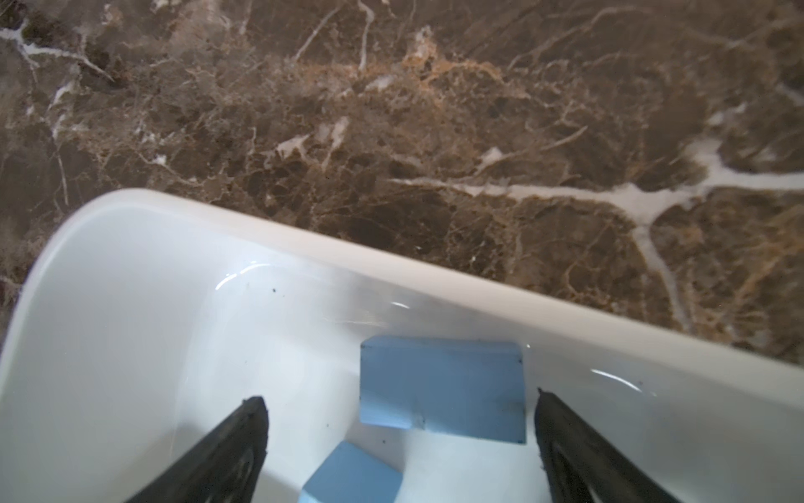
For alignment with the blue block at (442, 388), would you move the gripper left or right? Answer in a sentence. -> Relative to my fingers, the blue block at (442, 388) is on my right.
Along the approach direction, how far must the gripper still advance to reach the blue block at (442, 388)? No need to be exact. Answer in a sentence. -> The approach-axis offset between the TCP and the blue block at (442, 388) is 8 mm.
